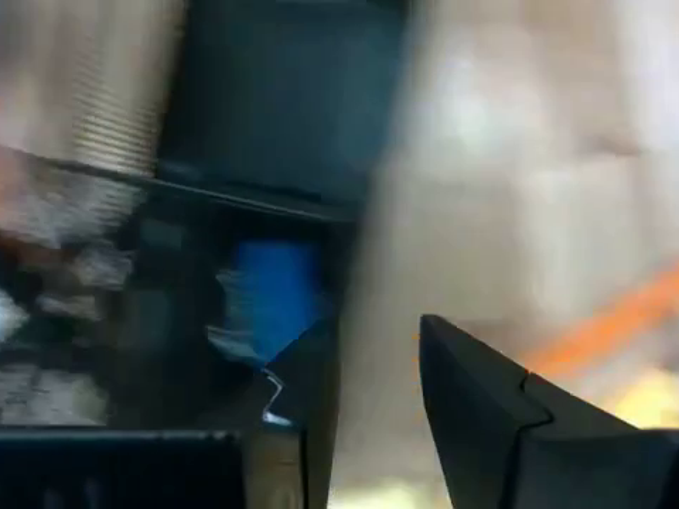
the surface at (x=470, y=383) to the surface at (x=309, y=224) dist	11.1 cm
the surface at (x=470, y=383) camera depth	7.3 cm
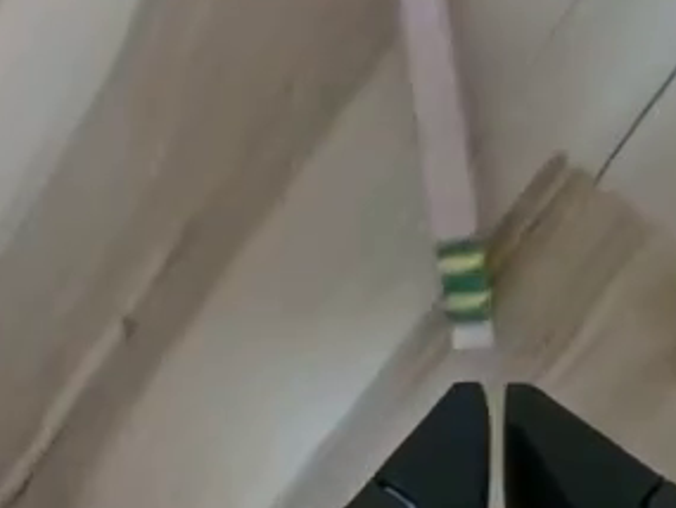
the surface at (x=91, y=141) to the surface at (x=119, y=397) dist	4.6 cm
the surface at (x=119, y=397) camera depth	14.6 cm
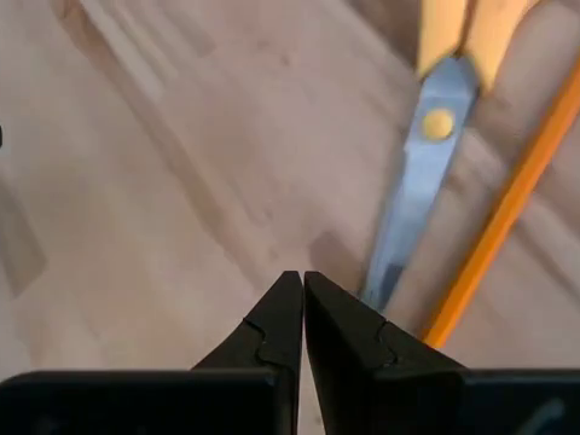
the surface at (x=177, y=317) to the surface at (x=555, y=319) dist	13.3 cm
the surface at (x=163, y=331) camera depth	16.2 cm
